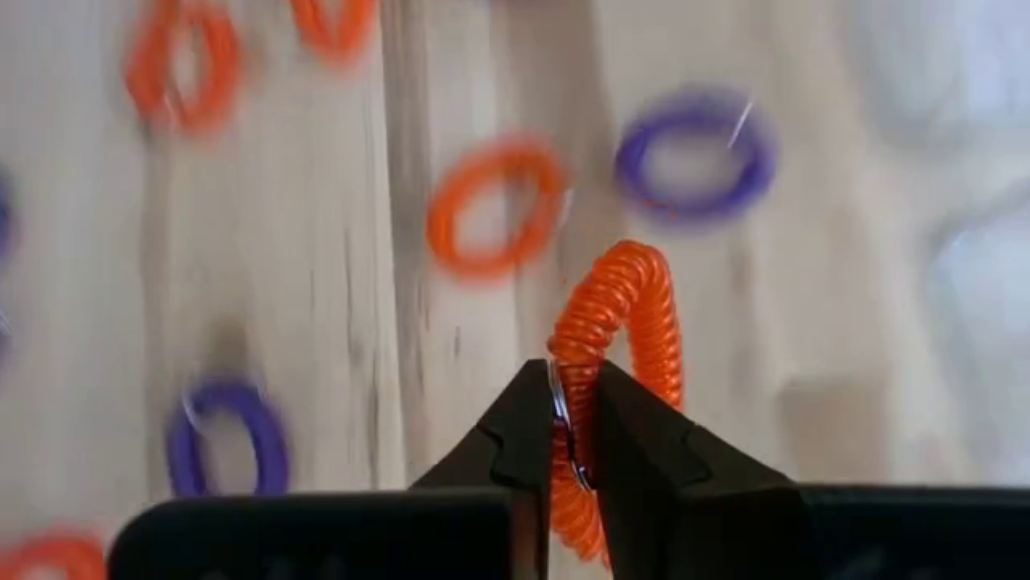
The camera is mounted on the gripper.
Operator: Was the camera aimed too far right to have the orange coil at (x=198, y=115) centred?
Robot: yes
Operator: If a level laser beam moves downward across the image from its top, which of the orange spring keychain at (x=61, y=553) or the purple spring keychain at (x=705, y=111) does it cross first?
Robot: the purple spring keychain
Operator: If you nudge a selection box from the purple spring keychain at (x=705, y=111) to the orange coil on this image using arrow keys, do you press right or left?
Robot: left
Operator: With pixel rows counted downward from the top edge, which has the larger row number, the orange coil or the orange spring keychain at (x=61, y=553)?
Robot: the orange spring keychain
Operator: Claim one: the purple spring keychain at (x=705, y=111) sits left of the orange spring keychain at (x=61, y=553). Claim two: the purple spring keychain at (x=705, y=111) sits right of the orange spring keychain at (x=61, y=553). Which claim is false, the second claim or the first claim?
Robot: the first claim
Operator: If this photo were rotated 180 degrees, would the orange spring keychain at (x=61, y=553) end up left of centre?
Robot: no
